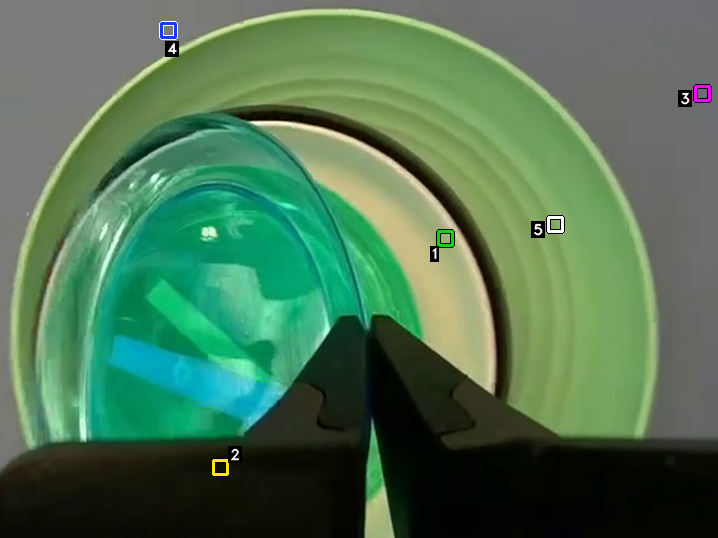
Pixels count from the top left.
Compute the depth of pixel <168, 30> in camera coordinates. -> Close to 240 millimetres.
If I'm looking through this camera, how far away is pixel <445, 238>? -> About 188 millimetres.
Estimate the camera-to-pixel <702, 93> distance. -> About 220 millimetres.
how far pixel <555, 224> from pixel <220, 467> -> That's roughly 179 millimetres.
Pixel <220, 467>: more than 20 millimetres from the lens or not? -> yes
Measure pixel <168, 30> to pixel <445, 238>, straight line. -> The distance is about 178 millimetres.
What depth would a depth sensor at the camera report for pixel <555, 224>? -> Maybe 190 millimetres.
